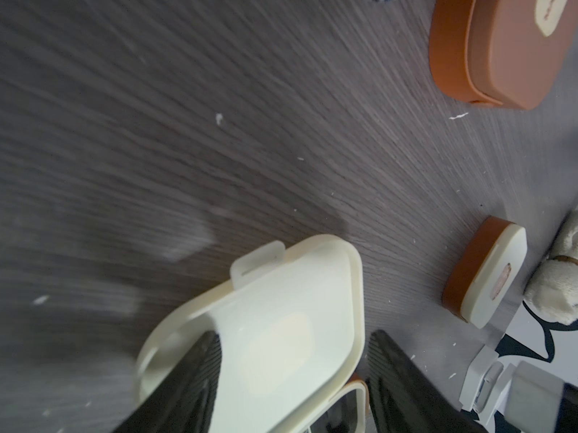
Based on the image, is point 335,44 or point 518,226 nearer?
point 335,44

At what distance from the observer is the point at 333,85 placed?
9.8cm

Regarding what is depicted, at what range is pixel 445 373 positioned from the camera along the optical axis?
39.4cm

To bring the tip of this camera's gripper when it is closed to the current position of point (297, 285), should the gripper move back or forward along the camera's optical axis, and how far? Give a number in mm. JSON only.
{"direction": "forward", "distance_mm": 24}

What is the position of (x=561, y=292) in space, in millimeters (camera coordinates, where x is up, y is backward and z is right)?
(-142, -487, 544)

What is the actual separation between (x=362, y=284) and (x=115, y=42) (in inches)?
5.90

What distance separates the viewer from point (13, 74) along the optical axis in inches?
2.08

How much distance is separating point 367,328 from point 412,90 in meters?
0.16

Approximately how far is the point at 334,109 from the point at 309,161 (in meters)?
0.02

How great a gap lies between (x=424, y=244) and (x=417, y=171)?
0.07 meters

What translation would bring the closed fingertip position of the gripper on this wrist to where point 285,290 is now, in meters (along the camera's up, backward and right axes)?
(0.015, -0.020, -0.002)

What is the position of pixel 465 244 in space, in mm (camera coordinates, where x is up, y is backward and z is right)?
(-27, -246, 178)

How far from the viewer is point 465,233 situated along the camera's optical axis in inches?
9.27

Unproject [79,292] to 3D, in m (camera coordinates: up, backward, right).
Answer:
(-0.022, -0.075, -0.065)

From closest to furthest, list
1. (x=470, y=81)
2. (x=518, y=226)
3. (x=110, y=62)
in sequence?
1. (x=110, y=62)
2. (x=470, y=81)
3. (x=518, y=226)

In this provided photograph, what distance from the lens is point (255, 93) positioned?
83 mm

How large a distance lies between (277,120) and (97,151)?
0.06 m

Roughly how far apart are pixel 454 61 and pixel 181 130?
12.8 cm

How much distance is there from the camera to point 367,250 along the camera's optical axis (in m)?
0.15

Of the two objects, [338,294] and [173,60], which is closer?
[173,60]

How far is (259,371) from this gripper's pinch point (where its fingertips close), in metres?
0.04

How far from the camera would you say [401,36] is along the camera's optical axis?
109 millimetres

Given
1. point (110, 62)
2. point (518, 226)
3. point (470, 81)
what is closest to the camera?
point (110, 62)

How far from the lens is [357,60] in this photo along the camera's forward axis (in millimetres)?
100

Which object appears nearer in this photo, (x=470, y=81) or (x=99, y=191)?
(x=99, y=191)

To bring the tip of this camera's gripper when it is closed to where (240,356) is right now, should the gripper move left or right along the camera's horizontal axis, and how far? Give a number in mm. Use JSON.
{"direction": "left", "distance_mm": 23}

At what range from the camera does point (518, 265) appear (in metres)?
0.28
